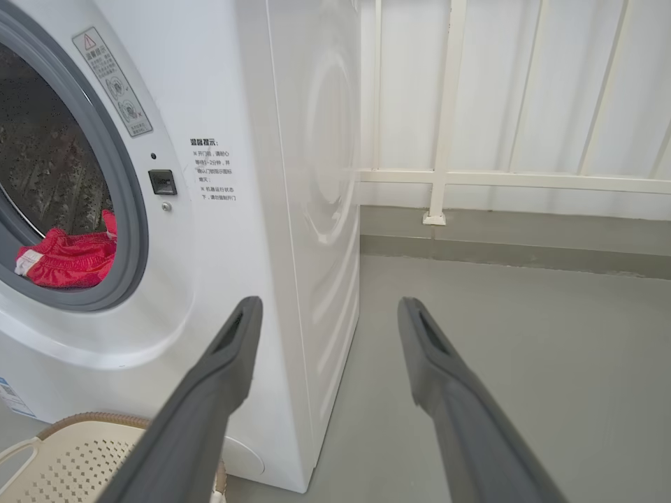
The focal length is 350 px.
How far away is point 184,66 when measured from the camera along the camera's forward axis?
20.9 centimetres

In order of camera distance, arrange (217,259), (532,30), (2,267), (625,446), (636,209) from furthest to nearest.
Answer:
(636,209) > (532,30) > (625,446) > (2,267) > (217,259)

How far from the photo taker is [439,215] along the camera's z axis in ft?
3.337

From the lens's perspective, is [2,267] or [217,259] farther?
[2,267]

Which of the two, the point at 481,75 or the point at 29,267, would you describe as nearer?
the point at 29,267

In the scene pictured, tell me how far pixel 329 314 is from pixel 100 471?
399 millimetres

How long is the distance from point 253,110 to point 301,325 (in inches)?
8.60

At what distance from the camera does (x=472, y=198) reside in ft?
3.524

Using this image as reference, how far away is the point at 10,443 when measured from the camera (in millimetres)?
530

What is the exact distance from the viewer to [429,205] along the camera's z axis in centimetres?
101.4

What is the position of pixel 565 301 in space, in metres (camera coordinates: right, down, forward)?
(0.526, 0.115, 0.801)

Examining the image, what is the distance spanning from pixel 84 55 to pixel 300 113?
170mm

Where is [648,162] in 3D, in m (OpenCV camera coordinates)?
(0.823, -0.235, 0.908)

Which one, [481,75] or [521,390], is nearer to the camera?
[521,390]

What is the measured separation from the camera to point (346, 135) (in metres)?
0.475

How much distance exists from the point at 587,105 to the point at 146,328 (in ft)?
3.573

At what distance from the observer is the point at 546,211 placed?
41.65 inches

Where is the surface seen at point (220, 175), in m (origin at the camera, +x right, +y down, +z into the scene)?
(-0.083, -0.055, 0.241)

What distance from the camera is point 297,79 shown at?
28.6 centimetres

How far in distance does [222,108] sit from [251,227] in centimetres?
8.5

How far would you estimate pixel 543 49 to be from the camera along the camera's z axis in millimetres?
835

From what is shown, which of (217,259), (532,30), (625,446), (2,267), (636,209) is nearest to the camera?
(217,259)

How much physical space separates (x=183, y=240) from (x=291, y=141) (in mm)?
131
